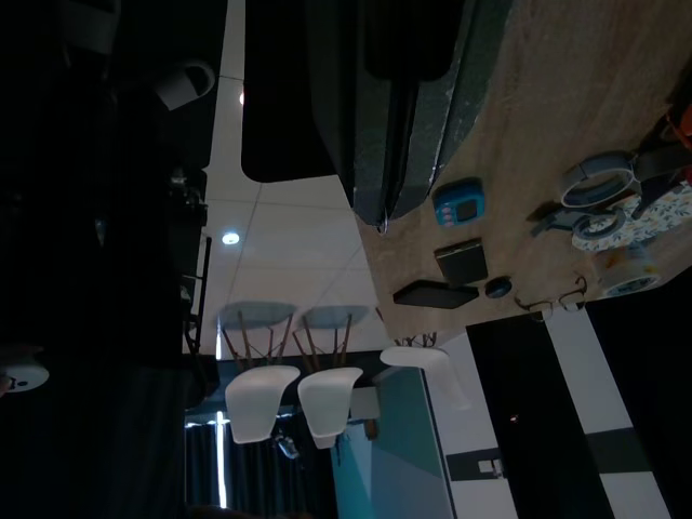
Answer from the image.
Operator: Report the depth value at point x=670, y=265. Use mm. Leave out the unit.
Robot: 909
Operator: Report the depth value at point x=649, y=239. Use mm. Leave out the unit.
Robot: 757
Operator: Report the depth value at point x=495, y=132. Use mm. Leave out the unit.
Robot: 447
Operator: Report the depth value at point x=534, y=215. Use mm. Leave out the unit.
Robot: 615
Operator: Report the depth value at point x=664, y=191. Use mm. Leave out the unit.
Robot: 567
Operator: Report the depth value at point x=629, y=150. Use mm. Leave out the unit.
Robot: 507
